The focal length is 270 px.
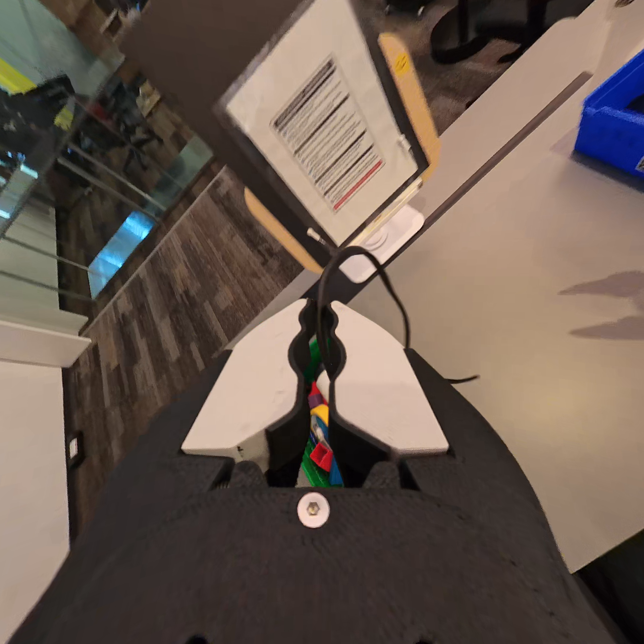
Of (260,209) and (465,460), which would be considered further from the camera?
(260,209)

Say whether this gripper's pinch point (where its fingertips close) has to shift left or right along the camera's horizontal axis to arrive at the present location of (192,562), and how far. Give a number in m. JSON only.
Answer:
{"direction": "left", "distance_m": 0.020}

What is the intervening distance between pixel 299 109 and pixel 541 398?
600 mm

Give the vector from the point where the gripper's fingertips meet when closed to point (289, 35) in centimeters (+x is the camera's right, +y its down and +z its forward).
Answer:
(-4.1, -36.3, 20.6)

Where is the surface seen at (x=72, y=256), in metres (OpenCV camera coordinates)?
(-3.413, -0.897, 3.697)

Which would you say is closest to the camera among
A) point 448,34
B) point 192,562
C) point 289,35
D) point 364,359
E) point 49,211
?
point 192,562

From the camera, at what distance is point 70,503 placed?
2.087m

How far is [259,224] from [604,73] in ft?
6.068

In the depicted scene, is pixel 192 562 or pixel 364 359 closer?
pixel 192 562

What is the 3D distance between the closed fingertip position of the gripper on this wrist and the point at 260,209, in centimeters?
38.5

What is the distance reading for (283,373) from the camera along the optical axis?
84 millimetres

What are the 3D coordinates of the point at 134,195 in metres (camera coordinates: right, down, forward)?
(-2.318, -1.563, 3.343)

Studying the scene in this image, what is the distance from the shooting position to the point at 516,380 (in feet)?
1.561

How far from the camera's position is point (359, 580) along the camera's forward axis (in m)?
0.041

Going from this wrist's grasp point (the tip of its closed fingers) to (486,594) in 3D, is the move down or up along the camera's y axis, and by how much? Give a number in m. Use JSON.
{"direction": "down", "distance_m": 0.049}

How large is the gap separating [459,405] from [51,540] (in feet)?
9.802

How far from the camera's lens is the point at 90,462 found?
217.1 cm

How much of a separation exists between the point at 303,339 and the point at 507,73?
95.2 cm

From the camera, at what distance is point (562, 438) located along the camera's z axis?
427 millimetres

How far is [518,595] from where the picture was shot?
4.0cm

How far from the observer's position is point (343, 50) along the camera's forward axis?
379mm

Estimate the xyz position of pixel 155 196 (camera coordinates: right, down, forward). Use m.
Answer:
(-1.814, -1.368, 2.943)

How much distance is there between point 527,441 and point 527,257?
0.339 meters

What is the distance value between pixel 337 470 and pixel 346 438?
0.494 metres

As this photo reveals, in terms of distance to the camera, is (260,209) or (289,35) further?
(260,209)

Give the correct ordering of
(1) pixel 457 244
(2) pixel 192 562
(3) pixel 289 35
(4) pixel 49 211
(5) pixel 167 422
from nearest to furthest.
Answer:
(2) pixel 192 562 < (5) pixel 167 422 < (3) pixel 289 35 < (1) pixel 457 244 < (4) pixel 49 211

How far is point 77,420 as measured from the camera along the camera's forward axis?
96.34 inches
